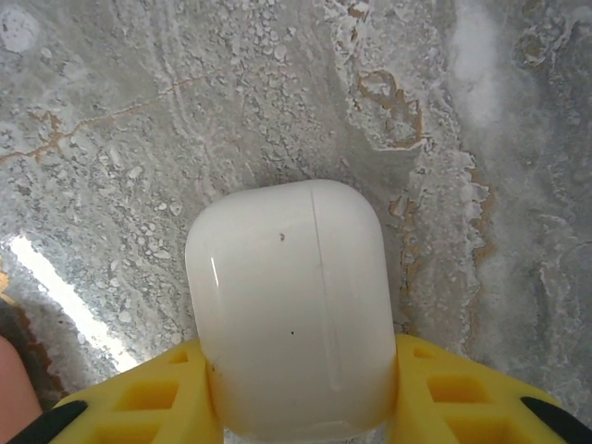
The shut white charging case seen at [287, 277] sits 7 cm from the camera.
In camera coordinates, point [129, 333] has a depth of 10 cm.
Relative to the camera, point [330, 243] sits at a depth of 7 cm.
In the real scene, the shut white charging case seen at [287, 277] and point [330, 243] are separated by 1 cm, point to point.
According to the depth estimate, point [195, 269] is 8 cm from the camera.
